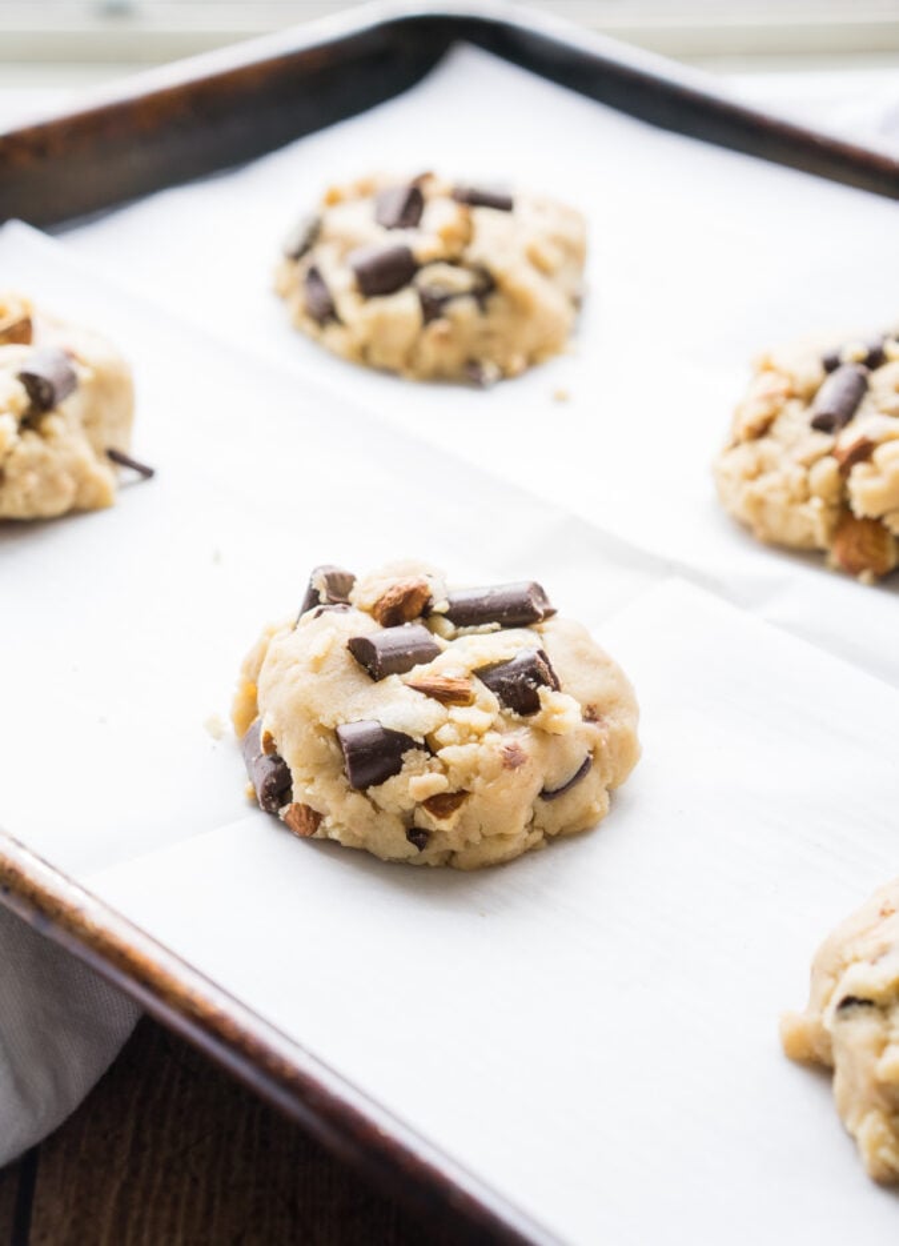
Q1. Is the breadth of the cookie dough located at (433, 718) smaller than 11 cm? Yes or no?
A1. Yes.

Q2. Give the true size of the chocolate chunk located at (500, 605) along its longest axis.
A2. Around 1.7 cm long.

